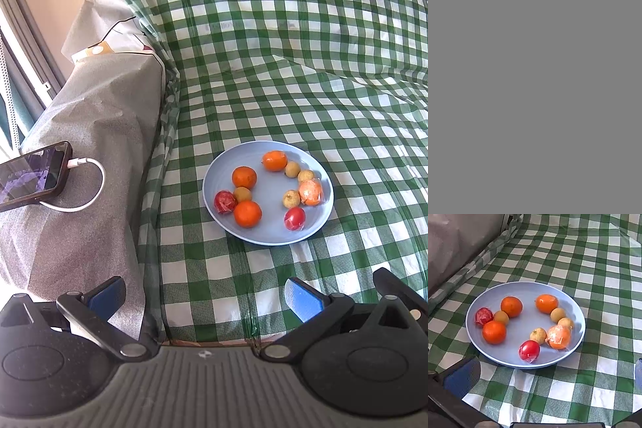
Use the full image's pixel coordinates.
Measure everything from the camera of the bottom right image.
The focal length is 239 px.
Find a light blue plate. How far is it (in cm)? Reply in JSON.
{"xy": [525, 289], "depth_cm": 46.1}
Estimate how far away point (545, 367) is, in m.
0.351
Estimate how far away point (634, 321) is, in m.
0.450
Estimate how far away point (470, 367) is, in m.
0.115
